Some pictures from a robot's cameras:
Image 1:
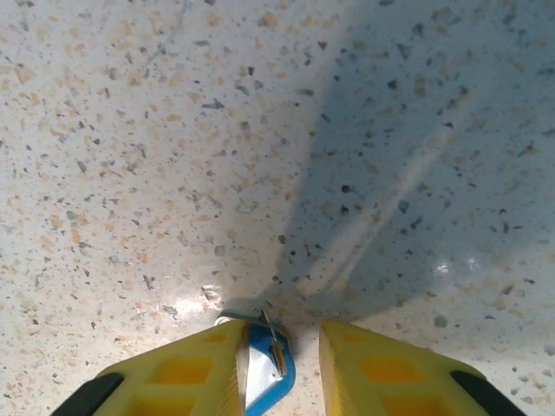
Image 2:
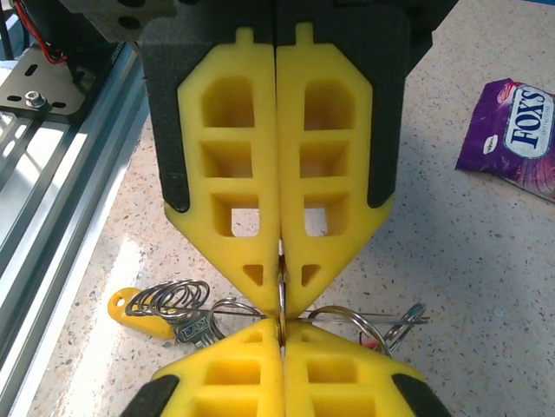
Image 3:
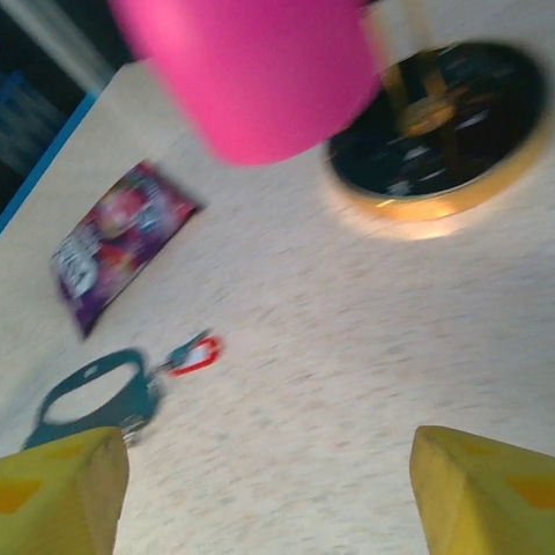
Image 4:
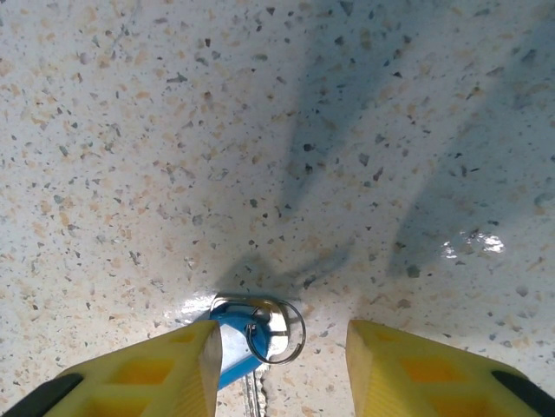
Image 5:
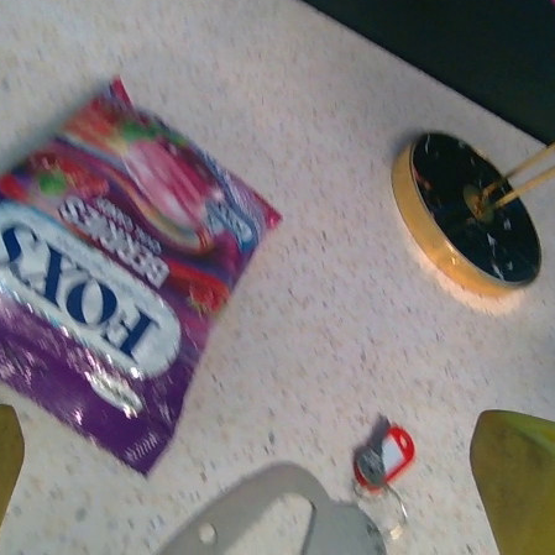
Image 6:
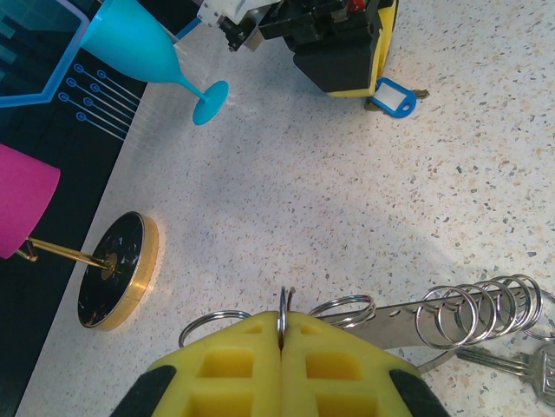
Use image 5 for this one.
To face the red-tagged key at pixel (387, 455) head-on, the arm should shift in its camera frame down.
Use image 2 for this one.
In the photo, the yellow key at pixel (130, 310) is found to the left of the gripper.
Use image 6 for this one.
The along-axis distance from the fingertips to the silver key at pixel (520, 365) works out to 4 cm.
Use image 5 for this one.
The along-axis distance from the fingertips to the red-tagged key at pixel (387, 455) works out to 12 cm.
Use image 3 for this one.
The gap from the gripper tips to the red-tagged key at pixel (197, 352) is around 26 cm.
